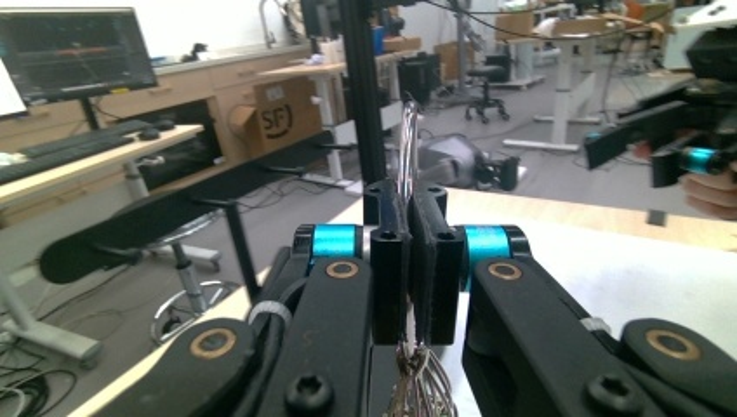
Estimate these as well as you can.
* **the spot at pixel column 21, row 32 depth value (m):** 1.3
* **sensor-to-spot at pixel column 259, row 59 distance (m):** 2.8
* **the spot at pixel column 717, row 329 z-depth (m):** 0.3
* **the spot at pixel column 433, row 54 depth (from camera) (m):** 4.2
